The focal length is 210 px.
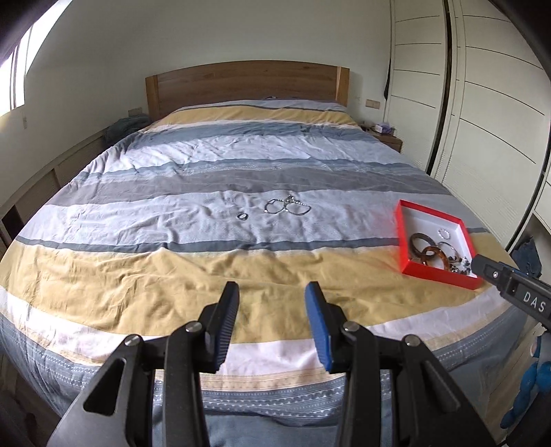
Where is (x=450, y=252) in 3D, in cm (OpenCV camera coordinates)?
(40.9, 5.0, 35.7)

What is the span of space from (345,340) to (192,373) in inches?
2.16

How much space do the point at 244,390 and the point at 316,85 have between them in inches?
79.93

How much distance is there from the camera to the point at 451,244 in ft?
1.237

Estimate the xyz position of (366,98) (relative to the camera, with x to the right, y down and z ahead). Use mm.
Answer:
(941, -1325, 1656)

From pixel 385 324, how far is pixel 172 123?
1585 millimetres

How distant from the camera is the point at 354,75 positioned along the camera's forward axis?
1.499 meters

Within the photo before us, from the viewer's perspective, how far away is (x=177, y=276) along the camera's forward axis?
1.016 ft

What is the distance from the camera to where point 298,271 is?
0.337 m

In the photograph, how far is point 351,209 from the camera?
46.0cm

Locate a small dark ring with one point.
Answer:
(242, 216)

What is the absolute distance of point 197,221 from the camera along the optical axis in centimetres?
41.8

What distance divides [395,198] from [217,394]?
0.586 metres

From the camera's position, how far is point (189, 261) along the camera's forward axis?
33.6cm

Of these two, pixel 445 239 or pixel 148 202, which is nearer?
pixel 445 239

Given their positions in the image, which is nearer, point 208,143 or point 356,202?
point 356,202

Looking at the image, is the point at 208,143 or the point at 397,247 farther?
the point at 208,143

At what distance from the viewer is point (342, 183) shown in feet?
1.849
